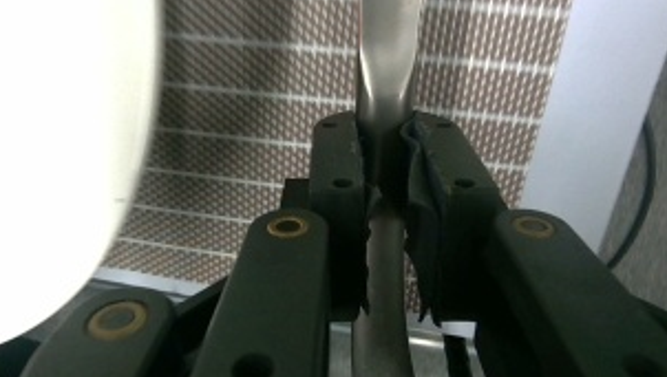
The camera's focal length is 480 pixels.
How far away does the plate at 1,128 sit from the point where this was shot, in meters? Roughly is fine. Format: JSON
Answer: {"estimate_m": 0.13}
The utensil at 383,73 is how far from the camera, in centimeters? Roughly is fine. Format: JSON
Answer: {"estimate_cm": 10}
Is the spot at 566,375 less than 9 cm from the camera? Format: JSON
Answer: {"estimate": true}
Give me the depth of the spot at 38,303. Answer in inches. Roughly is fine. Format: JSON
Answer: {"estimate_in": 5}
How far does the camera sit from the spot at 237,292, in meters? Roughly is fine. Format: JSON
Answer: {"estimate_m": 0.06}
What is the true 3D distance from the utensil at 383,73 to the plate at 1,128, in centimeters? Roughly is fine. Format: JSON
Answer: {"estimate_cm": 11}
